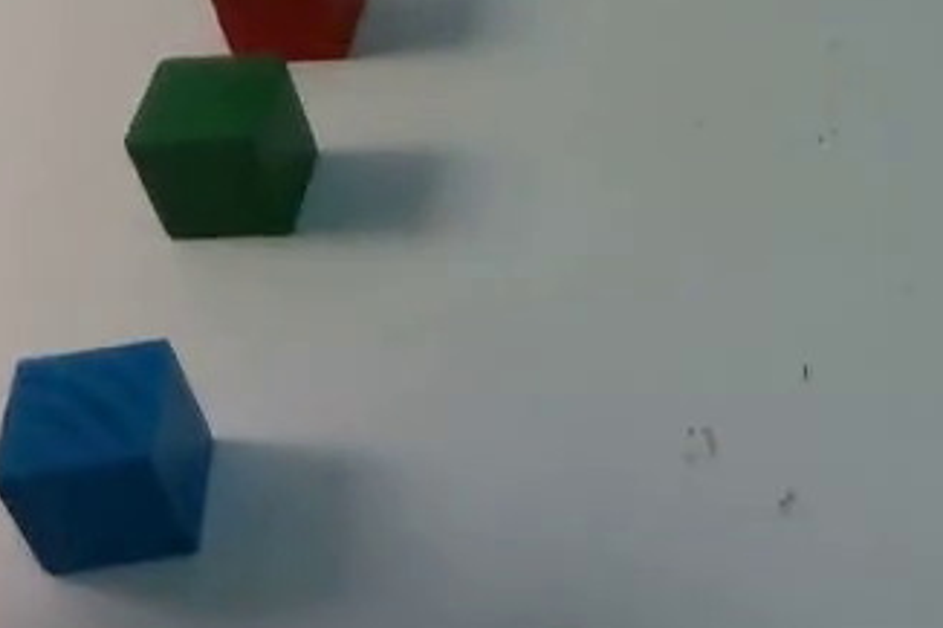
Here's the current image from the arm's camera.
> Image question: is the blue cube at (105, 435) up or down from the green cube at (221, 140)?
Down.
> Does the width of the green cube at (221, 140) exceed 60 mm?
Yep.
